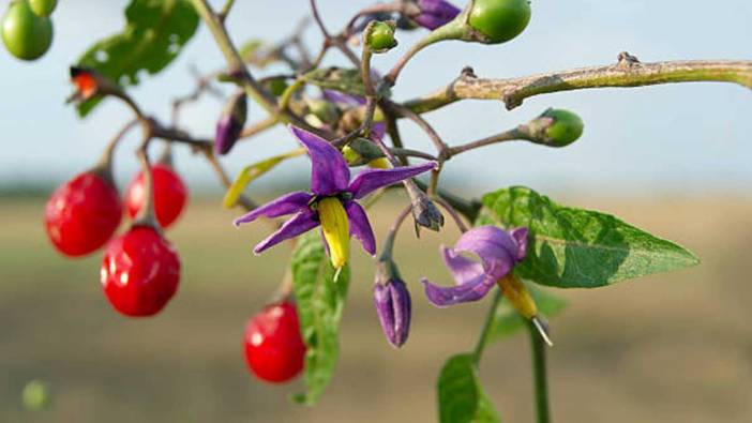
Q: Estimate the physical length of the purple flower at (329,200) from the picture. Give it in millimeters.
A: 17 mm
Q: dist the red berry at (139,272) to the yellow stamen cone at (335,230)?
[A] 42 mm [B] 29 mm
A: A
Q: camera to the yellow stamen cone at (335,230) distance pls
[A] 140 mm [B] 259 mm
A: A
